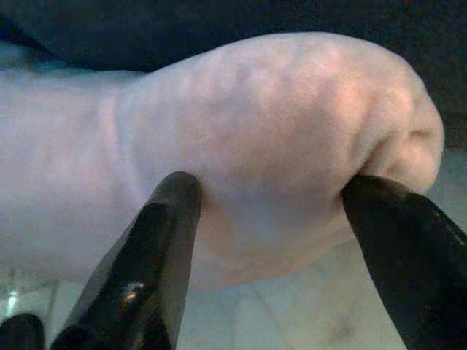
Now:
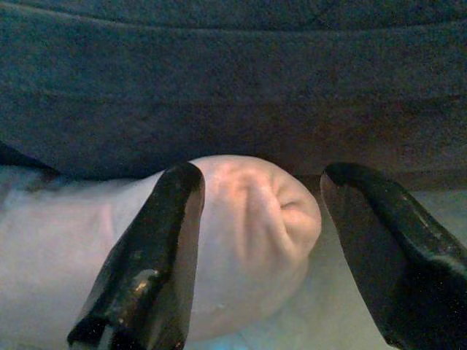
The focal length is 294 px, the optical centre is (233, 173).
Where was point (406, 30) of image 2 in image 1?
out of view
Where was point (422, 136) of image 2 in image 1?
out of view
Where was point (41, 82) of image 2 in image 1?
out of view
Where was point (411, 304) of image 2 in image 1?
on the gripper
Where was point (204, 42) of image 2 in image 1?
out of view
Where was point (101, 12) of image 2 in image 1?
out of view
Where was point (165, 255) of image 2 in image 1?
on the gripper
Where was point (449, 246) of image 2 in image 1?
on the gripper
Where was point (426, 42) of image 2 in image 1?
out of view
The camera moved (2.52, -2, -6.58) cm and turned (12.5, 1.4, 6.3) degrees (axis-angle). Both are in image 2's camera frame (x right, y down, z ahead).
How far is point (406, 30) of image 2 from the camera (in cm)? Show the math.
Match in image 1: out of view, so can't triangulate
Depth ~ 13.1 cm
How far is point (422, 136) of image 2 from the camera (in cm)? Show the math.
Match in image 1: out of view, so can't triangulate
Depth ~ 18.4 cm
